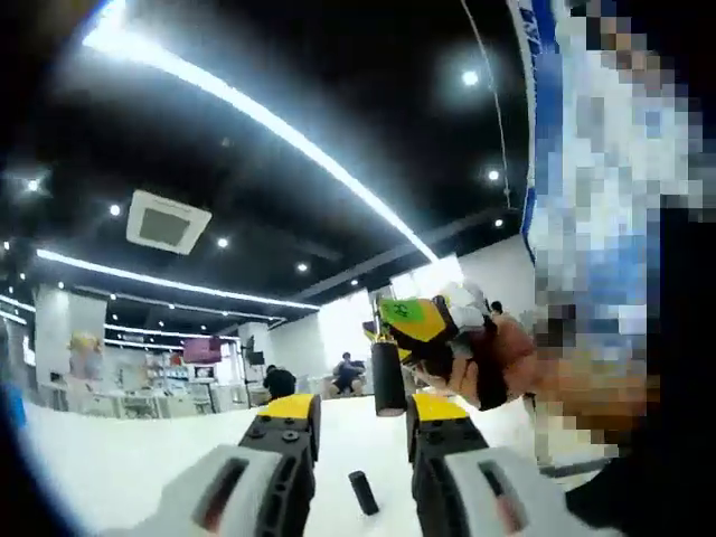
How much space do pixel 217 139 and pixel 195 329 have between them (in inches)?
226.85

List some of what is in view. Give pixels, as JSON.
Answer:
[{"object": "white desk", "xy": [134, 470]}, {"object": "small black cylindrical cap", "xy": [363, 492]}]

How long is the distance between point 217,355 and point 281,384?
108.3cm

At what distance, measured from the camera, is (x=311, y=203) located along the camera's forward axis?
2.748m

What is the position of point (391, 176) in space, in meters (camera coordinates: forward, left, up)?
(2.552, -0.338, 1.255)

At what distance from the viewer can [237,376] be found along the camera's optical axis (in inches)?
211.19

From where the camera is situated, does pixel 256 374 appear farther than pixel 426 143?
Yes

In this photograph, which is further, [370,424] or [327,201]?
[327,201]

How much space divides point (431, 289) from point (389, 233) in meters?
1.626

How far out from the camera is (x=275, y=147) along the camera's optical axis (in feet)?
6.108

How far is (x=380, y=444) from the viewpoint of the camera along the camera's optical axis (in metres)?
0.350

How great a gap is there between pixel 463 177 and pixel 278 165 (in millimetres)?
2305

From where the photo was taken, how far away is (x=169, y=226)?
1.780 metres

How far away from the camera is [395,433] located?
0.397 metres

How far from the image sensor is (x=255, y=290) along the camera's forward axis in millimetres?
4563

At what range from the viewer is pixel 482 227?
4024 millimetres

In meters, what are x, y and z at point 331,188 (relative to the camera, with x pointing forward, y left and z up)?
(2.606, 0.358, 1.115)
